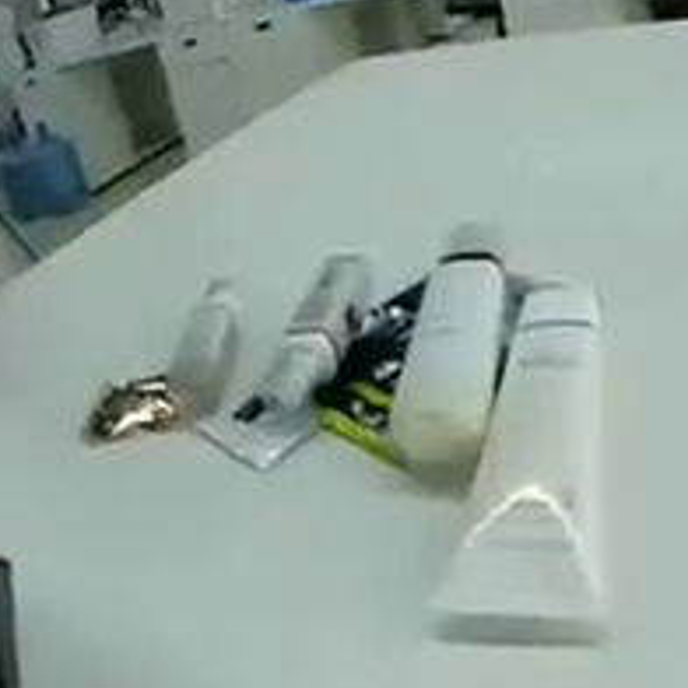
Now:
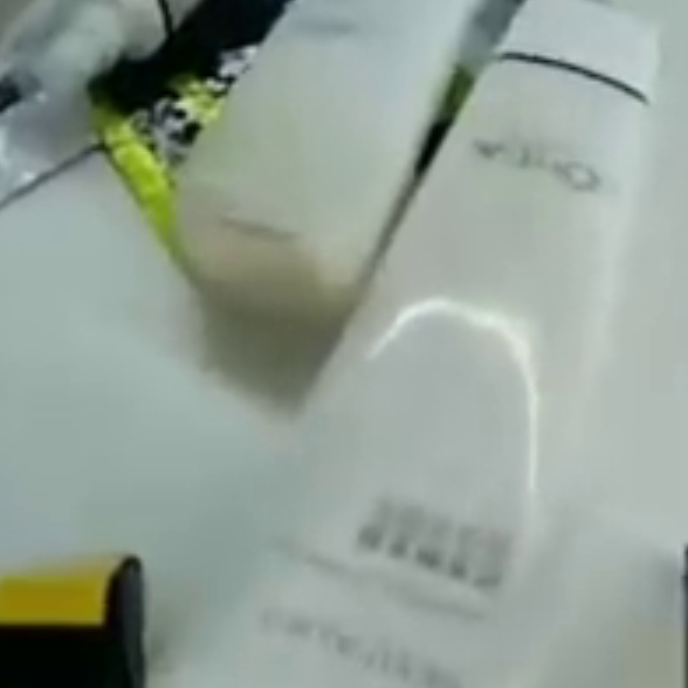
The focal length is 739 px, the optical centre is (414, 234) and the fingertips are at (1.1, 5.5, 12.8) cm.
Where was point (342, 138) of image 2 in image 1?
[461, 378]
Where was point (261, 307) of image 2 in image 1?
[441, 460]
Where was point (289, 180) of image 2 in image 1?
[446, 395]
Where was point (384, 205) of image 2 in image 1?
[487, 399]
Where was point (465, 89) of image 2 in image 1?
[507, 347]
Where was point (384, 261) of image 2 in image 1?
[491, 423]
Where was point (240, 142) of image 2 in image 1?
[416, 388]
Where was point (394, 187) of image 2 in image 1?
[489, 393]
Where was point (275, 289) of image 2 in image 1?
[449, 446]
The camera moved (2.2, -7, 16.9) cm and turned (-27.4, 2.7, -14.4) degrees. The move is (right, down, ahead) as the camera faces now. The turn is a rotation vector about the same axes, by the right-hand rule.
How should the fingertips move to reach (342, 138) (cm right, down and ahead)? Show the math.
In image 1: (461, 378)
Lens distortion: small
With the camera's turn undone = (461, 378) rotated by (27.4, -2.7, 14.4) degrees = (434, 24)
Parallax in y = 24 - 138 = -114 px
Pixels from centre = 24 - 234 = -210 px
Depth = (focal length * move down - pixels from centre * move ahead) / parallax = (739 * (-7) - (-210) * 16.9) / (-114) = (-5173 - (-3549)) / (-114) = -1624 / (-114) = 14.2 cm
Right of the camera = (x - centre x) * depth / focal length = (342 - 414) * 14.2 / 739 = -1.4 cm
Down from the camera = (y - centre y) * depth / focal length = (138 - 234) * 14.2 / 739 = -1.8 cm
From the fingertips = (right, down, depth) - fingertips = (-1.4, -1.8, 14.2) - (1.1, 5.5, 12.8) = (-2.5, -7.3, 1.4) cm
Between the fingers? no
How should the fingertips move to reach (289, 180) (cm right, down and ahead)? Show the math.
In image 1: (446, 395)
Lens distortion: small
With the camera's turn undone = (446, 395) rotated by (27.4, -2.7, 14.4) degrees = (415, 37)
Parallax in y = 37 - 180 = -143 px
Pixels from centre = 37 - 234 = -197 px
Depth = (focal length * move down - pixels from centre * move ahead) / parallax = (739 * (-7) - (-197) * 16.9) / (-143) = (-5173 - (-3329.3)) / (-143) = -1843.7 / (-143) = 12.9 cm
Right of the camera = (x - centre x) * depth / focal length = (289 - 414) * 12.9 / 739 = -2.2 cm
Down from the camera = (y - centre y) * depth / focal length = (180 - 234) * 12.9 / 739 = -0.9 cm
From the fingertips = (right, down, depth) - fingertips = (-2.2, -0.9, 12.9) - (1.1, 5.5, 12.8) = (-3.3, -6.4, 0.1) cm
Between the fingers? no
